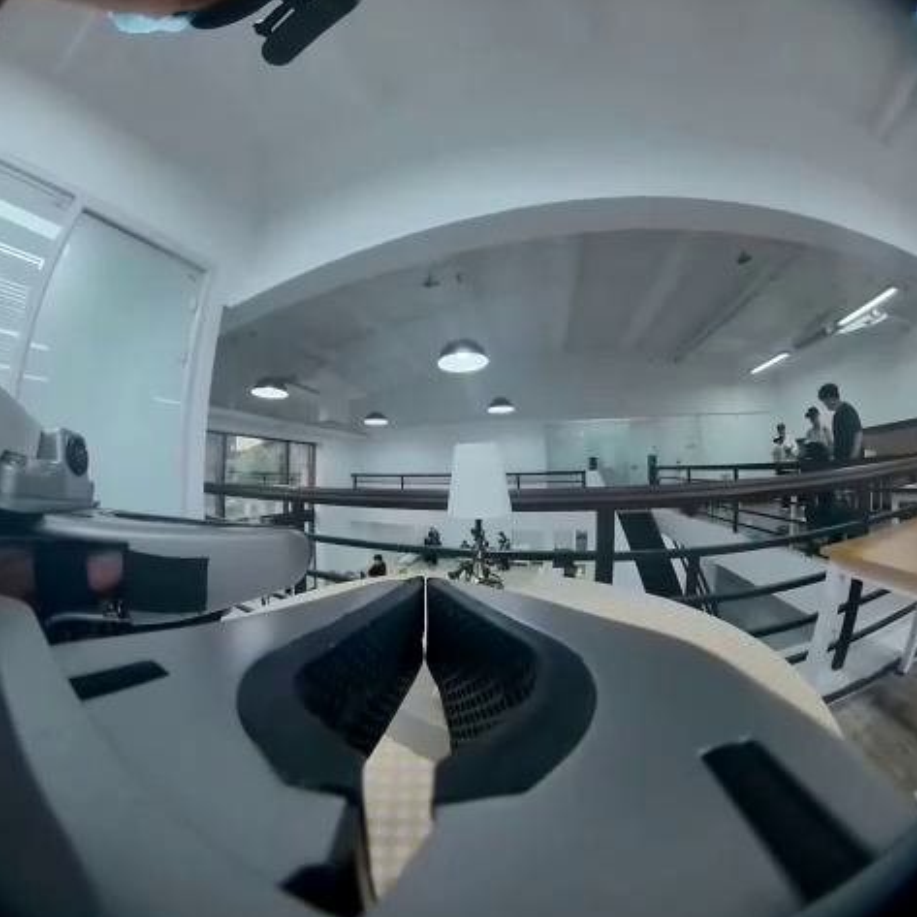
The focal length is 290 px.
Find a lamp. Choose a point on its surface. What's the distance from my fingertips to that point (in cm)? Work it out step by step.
Where the fingertips would meet: pixel (409, 579), depth ≈ 10.7 cm
Lamp: pixel (479, 501), depth ≈ 63.5 cm
Ahead = object depth - fingertip depth = 63.5 - 10.7 = 52.8 cm
Right of the fingertips ≈ 12.3 cm
Down from the fingertips ≈ 7.9 cm
Total distance = √(ahead² + right² + down²) = √(52.8² + 12.3² + 7.9²) = 54.8 cm
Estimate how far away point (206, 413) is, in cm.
148.4
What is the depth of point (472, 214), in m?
1.07
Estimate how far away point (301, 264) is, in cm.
140.0
